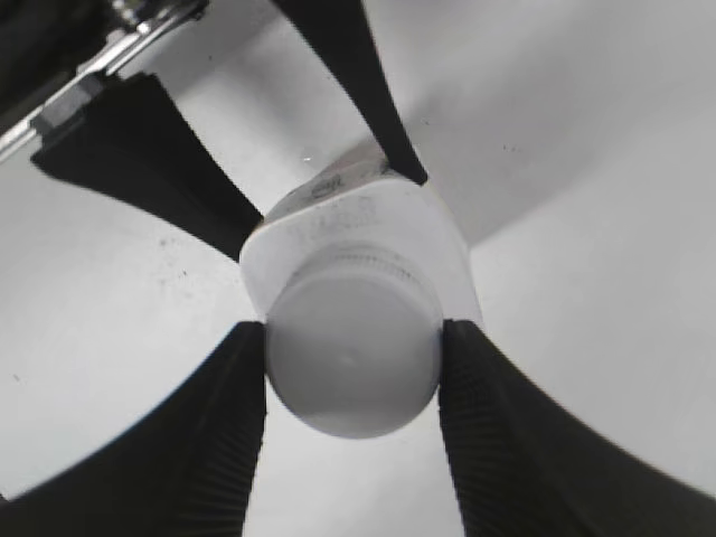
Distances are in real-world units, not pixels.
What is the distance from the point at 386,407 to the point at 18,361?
23.3 cm

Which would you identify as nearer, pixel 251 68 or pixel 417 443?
pixel 251 68

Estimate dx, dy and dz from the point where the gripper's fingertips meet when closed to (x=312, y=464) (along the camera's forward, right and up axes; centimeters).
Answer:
(14.6, -2.2, -7.9)

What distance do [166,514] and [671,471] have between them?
0.262 metres

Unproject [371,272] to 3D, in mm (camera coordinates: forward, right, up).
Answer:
(109, 2, -5)

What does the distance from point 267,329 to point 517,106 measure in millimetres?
153

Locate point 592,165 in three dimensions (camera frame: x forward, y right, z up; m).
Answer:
(0.222, 0.093, 0.033)

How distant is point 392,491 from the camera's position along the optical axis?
267 mm

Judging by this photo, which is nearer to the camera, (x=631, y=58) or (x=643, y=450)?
(x=631, y=58)

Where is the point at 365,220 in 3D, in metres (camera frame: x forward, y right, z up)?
(0.131, 0.001, 0.007)

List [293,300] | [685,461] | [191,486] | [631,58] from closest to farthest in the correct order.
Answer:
1. [191,486]
2. [293,300]
3. [631,58]
4. [685,461]

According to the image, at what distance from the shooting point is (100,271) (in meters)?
0.253

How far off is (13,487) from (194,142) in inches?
9.30

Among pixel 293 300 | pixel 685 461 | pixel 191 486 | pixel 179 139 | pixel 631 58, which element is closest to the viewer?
pixel 191 486

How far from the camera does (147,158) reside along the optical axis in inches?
5.22

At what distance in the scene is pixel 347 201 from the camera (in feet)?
0.437

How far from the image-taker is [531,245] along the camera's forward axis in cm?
23.2

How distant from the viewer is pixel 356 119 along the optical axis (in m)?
0.225

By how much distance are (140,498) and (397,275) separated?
6.4 cm

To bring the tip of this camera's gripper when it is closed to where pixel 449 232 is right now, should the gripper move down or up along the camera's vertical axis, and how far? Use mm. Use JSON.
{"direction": "up", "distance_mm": 29}

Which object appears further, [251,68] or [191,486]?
[251,68]

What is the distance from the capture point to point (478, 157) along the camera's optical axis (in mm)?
225

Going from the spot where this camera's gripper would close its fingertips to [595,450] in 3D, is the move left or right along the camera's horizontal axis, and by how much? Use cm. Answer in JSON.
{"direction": "right", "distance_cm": 3.2}

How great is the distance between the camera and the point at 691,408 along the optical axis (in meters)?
0.244

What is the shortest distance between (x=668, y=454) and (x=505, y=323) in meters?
0.097

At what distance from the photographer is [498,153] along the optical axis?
0.735ft

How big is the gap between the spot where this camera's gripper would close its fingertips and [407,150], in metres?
0.058
